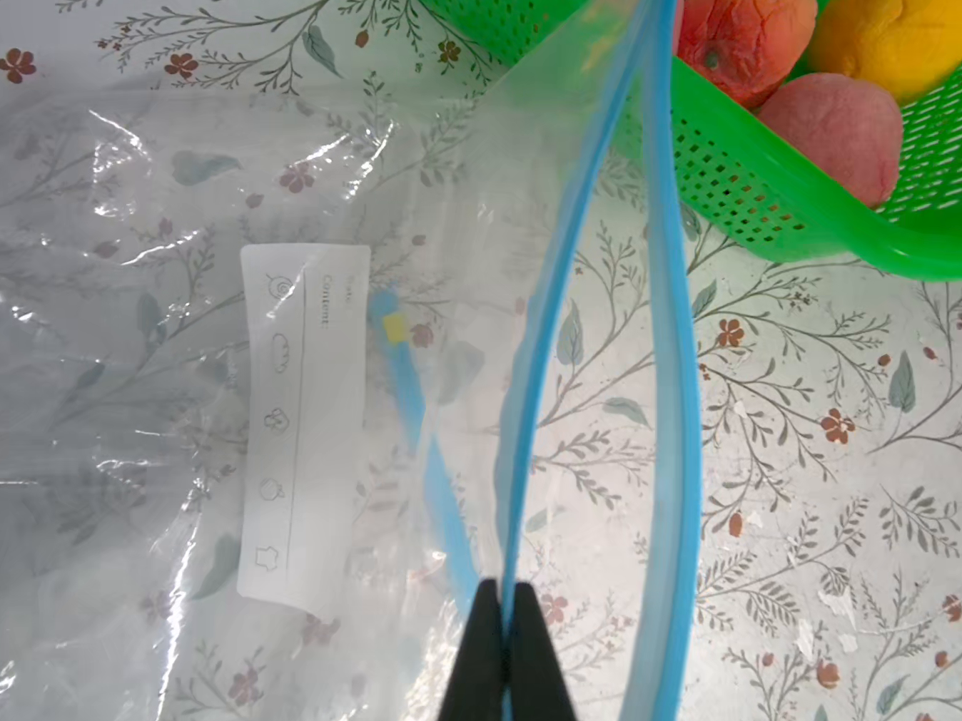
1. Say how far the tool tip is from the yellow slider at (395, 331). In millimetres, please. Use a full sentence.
The gap from the gripper tips to the yellow slider at (395, 331) is around 159 mm.
